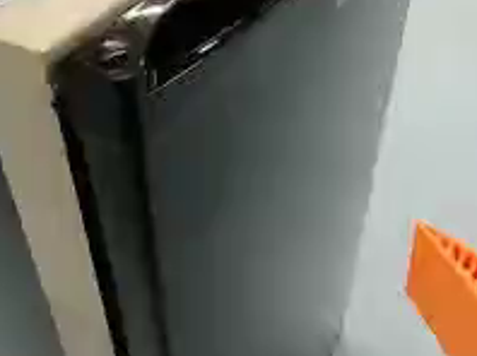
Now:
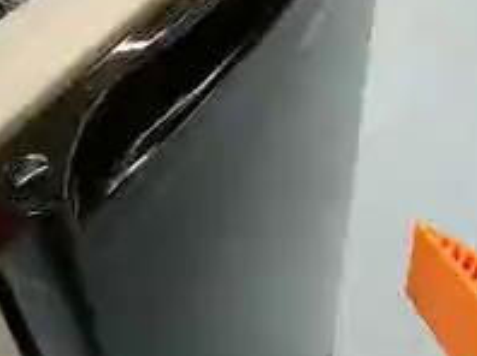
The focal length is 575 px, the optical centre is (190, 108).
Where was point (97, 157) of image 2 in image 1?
[165, 51]
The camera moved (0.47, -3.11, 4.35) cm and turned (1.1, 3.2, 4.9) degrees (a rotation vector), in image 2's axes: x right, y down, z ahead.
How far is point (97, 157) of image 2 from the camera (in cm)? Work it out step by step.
Match in image 1: (165, 51)
Lens distortion: small
Without the rotation = (165, 51) rotated by (-1.1, -3.2, -4.9) degrees = (128, 66)
Parallax in y = 66 - 157 = -91 px
Pixels from centre = 66 - 108 = -42 px
Depth = (focal length * move down - pixels from centre * move ahead) / parallax = (575 * (-3.11) - (-42) * 4.35) / (-91) = (-1788.25 - (-182.7)) / (-91) = -1605.55 / (-91) = 17.6 cm
